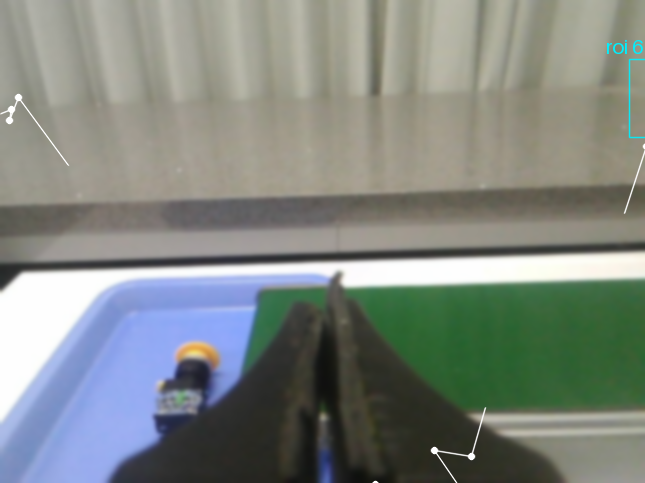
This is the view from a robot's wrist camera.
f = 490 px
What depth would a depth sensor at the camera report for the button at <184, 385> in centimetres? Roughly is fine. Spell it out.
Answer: forty centimetres
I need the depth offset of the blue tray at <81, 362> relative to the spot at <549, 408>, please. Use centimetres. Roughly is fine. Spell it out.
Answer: thirteen centimetres
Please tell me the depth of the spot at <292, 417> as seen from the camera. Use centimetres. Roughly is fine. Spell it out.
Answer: seven centimetres
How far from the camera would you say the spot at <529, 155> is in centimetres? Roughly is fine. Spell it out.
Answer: sixty-eight centimetres
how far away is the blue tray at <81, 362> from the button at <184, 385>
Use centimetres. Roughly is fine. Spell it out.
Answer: twelve centimetres
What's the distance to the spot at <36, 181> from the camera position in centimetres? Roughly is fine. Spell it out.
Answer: sixty-eight centimetres
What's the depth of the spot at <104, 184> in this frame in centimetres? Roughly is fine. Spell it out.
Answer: sixty-seven centimetres
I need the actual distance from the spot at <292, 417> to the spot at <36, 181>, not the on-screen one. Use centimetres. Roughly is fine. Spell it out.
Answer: seventy-three centimetres
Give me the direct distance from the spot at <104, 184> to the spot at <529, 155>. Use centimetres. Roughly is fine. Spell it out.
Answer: fifty-eight centimetres
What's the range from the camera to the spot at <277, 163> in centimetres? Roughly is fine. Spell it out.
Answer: seventy-two centimetres
